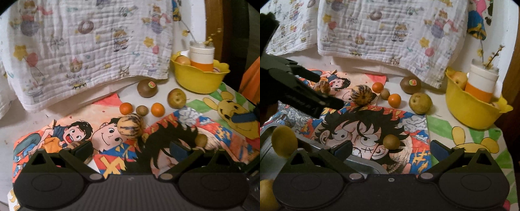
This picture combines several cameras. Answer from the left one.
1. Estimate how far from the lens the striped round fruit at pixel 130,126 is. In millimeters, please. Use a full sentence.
In this image, the depth of the striped round fruit at pixel 130,126 is roughly 220 mm.
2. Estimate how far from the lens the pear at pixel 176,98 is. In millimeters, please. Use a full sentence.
In this image, the depth of the pear at pixel 176,98 is roughly 278 mm.
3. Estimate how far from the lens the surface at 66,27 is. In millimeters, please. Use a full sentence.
In this image, the depth of the surface at 66,27 is roughly 175 mm.
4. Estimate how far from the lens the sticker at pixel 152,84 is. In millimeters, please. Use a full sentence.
In this image, the depth of the sticker at pixel 152,84 is roughly 337 mm.
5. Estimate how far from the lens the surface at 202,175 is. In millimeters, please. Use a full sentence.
In this image, the depth of the surface at 202,175 is roughly 51 mm.
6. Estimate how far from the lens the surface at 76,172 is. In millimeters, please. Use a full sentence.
In this image, the depth of the surface at 76,172 is roughly 66 mm.
